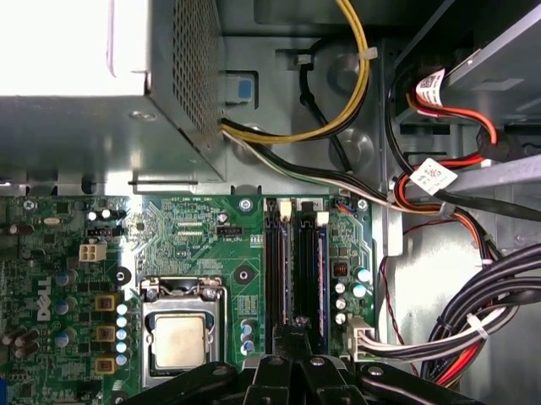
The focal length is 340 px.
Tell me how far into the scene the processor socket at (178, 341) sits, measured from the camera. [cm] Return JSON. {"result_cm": 19.8}
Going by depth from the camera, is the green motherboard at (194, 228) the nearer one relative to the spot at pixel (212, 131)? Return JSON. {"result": false}
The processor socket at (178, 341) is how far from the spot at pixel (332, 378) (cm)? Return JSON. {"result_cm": 12.4}
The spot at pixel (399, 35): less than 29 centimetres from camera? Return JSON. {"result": true}
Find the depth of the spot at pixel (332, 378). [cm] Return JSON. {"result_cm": 10.1}
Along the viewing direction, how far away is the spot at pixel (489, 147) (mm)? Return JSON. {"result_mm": 136}
